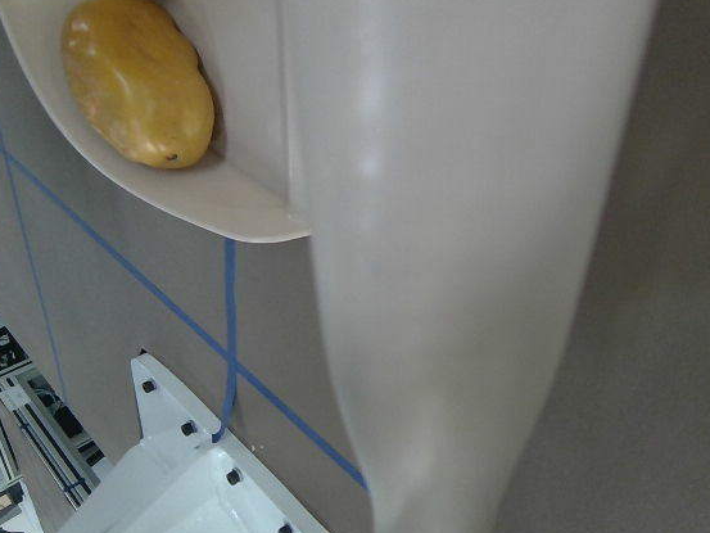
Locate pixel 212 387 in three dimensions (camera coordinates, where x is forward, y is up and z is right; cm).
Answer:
(46.1, -9.3, -10.9)

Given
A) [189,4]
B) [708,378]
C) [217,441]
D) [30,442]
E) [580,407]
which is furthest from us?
[30,442]

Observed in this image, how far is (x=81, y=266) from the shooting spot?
22.96 inches

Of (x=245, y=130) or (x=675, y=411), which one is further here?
(x=245, y=130)

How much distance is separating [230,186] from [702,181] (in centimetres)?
22.8

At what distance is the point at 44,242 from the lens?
25.25 inches

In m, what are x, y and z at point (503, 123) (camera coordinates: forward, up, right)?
(0.143, 0.035, 0.036)

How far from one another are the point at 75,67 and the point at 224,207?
96 mm

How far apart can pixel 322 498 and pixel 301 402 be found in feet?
0.25

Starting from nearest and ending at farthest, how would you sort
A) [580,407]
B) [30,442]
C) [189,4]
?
[580,407] → [189,4] → [30,442]

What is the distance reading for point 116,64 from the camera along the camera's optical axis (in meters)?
0.28

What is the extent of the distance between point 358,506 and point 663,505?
0.20 m

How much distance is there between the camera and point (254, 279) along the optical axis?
35.6 centimetres

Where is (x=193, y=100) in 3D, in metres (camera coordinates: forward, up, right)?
(0.294, 0.082, -0.079)

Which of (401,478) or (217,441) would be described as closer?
(401,478)

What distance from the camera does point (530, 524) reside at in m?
0.26

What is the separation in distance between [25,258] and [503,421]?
0.72m

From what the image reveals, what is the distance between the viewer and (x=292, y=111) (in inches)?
10.64

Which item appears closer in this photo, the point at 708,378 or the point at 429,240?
the point at 429,240

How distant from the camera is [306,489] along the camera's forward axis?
0.41 metres

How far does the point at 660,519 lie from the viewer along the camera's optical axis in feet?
0.69

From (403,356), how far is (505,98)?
70mm

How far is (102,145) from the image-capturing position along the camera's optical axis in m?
0.31
